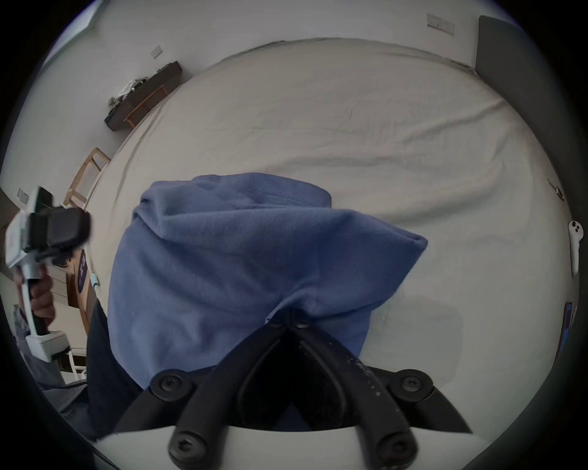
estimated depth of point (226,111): 274 mm.
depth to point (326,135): 182 mm.
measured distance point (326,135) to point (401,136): 93 mm.
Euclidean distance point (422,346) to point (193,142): 425 mm.
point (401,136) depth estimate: 160 mm.
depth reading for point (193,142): 253 mm.
